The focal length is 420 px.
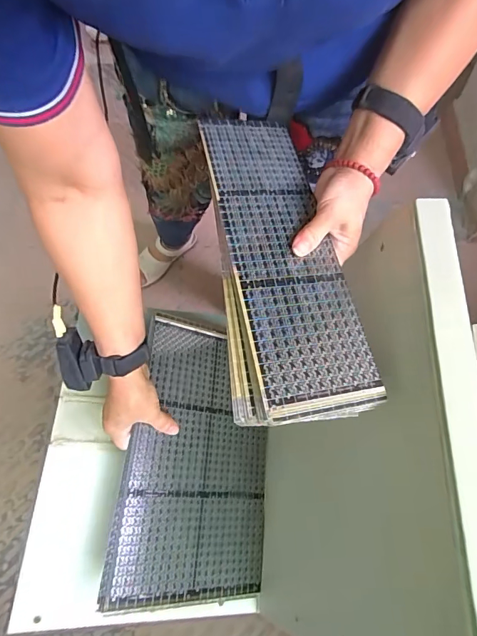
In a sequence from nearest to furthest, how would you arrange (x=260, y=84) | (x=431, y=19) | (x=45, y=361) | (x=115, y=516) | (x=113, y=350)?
(x=431, y=19), (x=260, y=84), (x=113, y=350), (x=115, y=516), (x=45, y=361)

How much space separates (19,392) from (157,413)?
0.84 m

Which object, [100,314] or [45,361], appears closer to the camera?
[100,314]

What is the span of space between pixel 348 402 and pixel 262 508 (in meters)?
0.34

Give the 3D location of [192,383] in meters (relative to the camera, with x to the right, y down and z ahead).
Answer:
(-0.060, 0.091, 0.601)

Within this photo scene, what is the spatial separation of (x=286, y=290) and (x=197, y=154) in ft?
1.25

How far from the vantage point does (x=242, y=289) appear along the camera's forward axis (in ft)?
1.21

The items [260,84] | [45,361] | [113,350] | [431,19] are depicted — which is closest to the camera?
[431,19]

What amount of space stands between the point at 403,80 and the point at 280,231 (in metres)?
0.17

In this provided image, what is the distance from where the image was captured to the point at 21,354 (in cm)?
120.6

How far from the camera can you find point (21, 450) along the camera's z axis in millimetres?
1120

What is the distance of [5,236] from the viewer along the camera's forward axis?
1.38m

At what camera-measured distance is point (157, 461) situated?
0.54m

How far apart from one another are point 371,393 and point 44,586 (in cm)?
45.3

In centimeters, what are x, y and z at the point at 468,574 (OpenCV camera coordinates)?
(15.1, 16.7, 26.2)

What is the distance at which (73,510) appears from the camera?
556mm

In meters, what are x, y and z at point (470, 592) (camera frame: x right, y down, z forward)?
(0.151, 0.176, 0.258)

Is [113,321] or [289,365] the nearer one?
[289,365]

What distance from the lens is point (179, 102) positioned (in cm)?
52.8

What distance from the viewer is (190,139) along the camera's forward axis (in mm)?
612

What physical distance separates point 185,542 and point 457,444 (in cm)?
38.1

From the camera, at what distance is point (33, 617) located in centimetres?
51.2

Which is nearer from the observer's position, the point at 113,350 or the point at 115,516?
the point at 113,350
